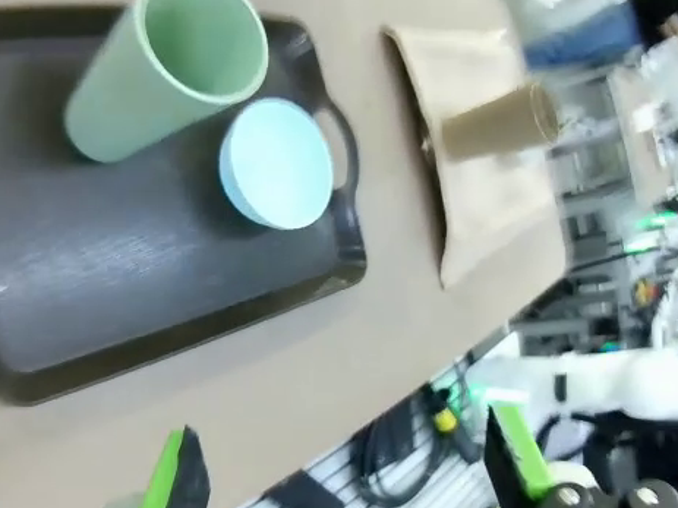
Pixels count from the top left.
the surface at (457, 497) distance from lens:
0.950 m
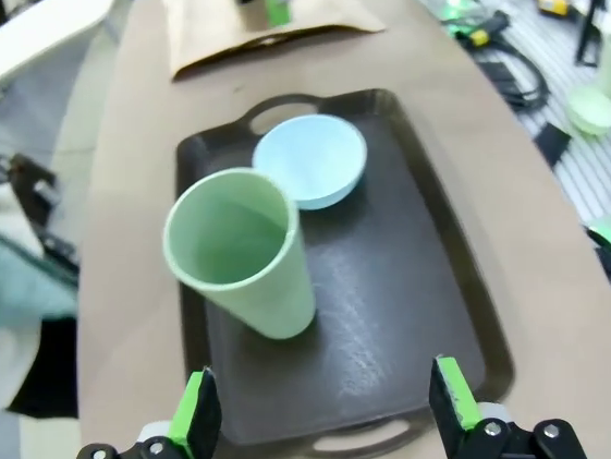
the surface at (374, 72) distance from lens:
0.541 m
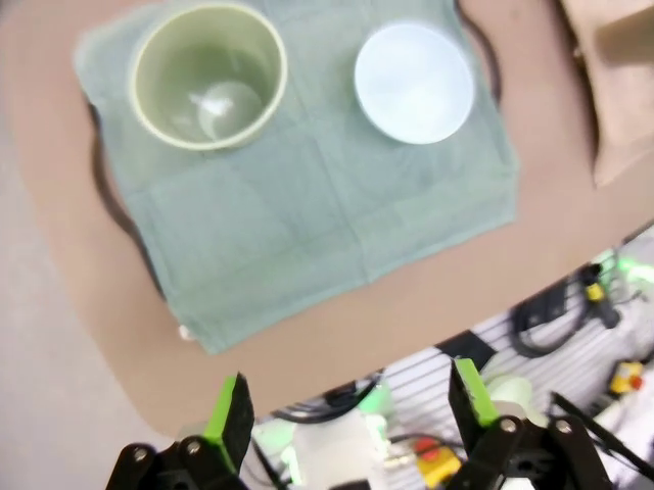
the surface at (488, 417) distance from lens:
0.094 m
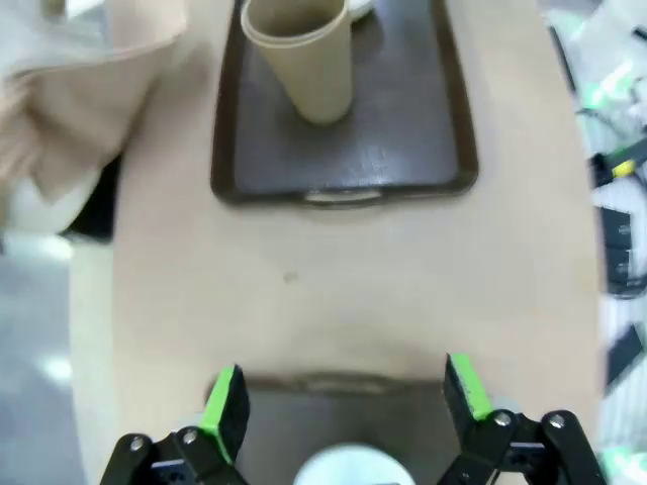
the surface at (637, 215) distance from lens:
0.460 m
